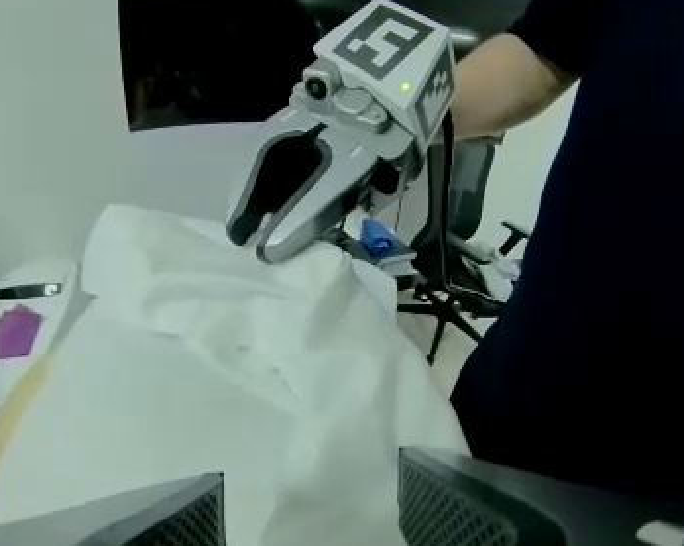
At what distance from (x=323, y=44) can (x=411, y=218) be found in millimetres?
1412

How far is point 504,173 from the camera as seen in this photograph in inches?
69.54

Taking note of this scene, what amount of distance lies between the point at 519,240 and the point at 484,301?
1.614 ft

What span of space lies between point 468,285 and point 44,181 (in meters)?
1.70

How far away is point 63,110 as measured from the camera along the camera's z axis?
2.178 feet

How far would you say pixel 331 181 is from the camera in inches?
7.61

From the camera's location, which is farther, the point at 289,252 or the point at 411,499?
the point at 289,252

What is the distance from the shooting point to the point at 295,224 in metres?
0.19

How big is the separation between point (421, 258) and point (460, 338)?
58.9 cm

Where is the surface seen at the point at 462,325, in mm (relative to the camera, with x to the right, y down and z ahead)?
(662, 272, 1559)

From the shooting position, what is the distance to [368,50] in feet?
0.57

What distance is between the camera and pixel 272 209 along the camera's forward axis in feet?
0.76

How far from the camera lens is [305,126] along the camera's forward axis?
0.21m

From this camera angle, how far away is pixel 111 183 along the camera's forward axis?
0.86 meters

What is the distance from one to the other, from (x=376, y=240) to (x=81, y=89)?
1.08 meters

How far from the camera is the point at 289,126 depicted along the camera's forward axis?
8.40 inches

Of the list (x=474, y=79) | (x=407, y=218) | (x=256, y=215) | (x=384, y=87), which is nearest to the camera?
(x=384, y=87)

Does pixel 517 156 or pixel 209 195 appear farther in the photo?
pixel 517 156

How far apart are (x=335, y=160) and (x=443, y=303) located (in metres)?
1.52

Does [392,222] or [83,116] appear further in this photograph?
[392,222]

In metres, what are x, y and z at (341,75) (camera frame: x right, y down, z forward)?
(0.002, -0.134, 0.186)

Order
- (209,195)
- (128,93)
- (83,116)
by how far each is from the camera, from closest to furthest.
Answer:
1. (128,93)
2. (83,116)
3. (209,195)

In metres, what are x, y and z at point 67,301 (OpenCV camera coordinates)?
(-0.871, 0.065, 0.717)
